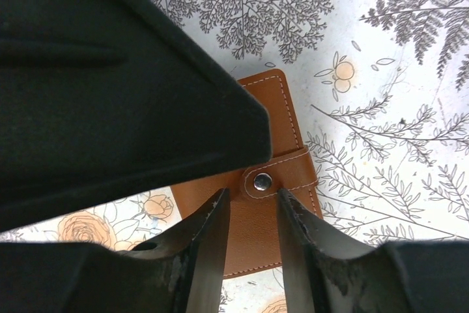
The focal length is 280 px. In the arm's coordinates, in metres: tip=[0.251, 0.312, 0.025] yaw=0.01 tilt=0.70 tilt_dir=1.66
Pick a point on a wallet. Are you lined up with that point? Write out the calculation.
Wallet: at (252, 244)
Where the gripper would land, going straight down: (252, 194)
Gap right in the image ≈ 0.000 m
Gap up in the image ≈ -0.029 m
Image right, in the arm's axes = (cos(yaw), sin(yaw)) = (cos(0.01), sin(0.01)) = (1.000, 0.010)
Image up, in the arm's axes = (-sin(yaw), cos(yaw)) = (-0.010, 1.000)
Move = gap right × image right + gap up × image up = 0.000 × (1.000, 0.010) + (-0.029) × (-0.010, 1.000) = (0.000, -0.029) m
New position = tip + move = (0.251, 0.312) + (0.000, -0.029) = (0.251, 0.283) m
Length of the move = √(0.000² + (-0.029)²) = 0.029 m
Lined up (within 0.02 m)? 0.029 ≥ 0.02, so no
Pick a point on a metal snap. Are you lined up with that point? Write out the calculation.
Metal snap: at (264, 179)
Where the gripper would land, going straight down: (252, 194)
Gap right in the image ≈ 0.006 m
Gap up in the image ≈ 0.009 m
Image right, in the arm's axes = (cos(yaw), sin(yaw)) = (cos(0.01), sin(0.01)) = (1.000, 0.010)
Image up, in the arm's axes = (-sin(yaw), cos(yaw)) = (-0.010, 1.000)
Move = gap right × image right + gap up × image up = 0.006 × (1.000, 0.010) + 0.009 × (-0.010, 1.000) = (0.006, 0.009) m
New position = tip + move = (0.251, 0.312) + (0.006, 0.009) = (0.257, 0.321) m
Length of the move = √(0.006² + 0.009²) = 0.011 m
Lined up (within 0.02 m)? 0.011 < 0.02, so yes
